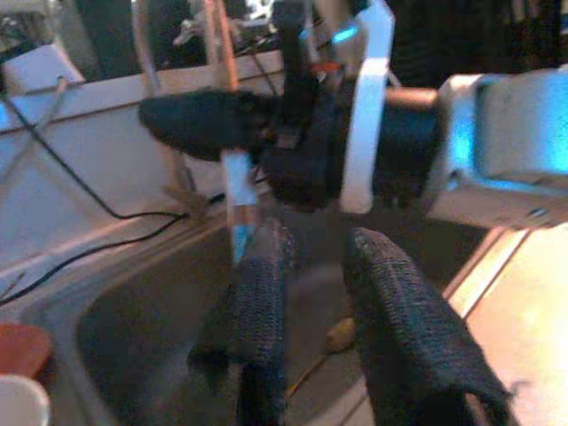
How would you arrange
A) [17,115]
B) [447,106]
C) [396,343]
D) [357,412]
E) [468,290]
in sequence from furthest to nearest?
1. [17,115]
2. [468,290]
3. [357,412]
4. [447,106]
5. [396,343]

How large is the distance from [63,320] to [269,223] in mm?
404

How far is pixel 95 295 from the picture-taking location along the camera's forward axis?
0.436 meters

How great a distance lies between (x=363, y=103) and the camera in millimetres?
139

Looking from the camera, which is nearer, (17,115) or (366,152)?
(366,152)

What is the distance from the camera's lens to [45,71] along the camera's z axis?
0.432 meters

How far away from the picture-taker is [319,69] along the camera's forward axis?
15.0cm

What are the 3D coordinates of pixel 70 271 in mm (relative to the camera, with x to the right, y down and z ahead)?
(-303, 72, 498)

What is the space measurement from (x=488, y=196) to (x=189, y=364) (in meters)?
0.124

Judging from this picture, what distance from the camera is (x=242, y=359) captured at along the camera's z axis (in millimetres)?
57

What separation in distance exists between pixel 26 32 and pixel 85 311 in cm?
36.7

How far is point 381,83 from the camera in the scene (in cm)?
14.0

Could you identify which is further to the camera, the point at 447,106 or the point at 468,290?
the point at 468,290

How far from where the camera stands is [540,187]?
12.8 cm

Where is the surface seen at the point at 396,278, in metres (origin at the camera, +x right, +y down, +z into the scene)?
(0.022, 0.012, 0.072)

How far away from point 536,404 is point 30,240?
56.3cm

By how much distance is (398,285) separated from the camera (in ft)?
0.231

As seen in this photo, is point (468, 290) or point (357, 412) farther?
point (468, 290)

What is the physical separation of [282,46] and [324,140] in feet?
0.135

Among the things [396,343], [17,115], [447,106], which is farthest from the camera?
[17,115]

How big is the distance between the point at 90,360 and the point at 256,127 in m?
0.312

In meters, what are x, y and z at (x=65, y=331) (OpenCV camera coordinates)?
(-0.232, 0.117, 0.372)

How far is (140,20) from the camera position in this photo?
45.8cm
